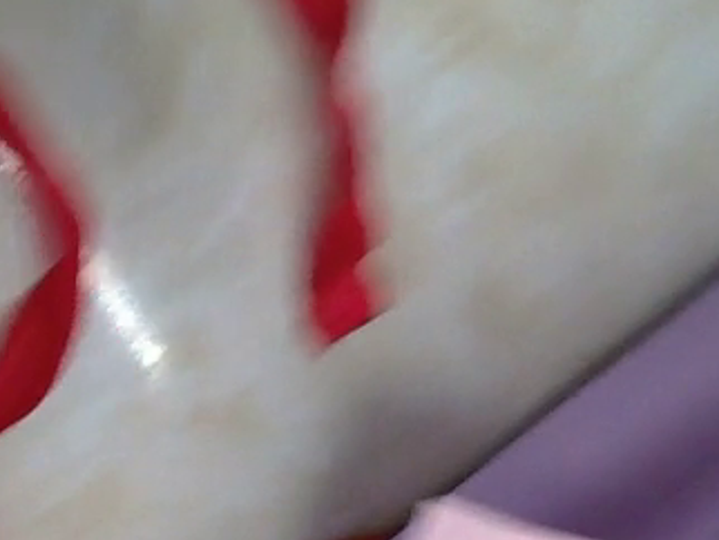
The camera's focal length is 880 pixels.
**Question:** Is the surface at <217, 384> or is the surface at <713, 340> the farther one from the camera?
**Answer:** the surface at <713, 340>

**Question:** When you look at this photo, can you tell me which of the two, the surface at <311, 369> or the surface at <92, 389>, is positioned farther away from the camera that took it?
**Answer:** the surface at <311, 369>

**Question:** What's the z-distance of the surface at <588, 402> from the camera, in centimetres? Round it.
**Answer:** 28 cm

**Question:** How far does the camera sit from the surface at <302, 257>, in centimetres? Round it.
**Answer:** 20 cm

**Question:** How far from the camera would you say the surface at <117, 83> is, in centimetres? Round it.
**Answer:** 16 cm

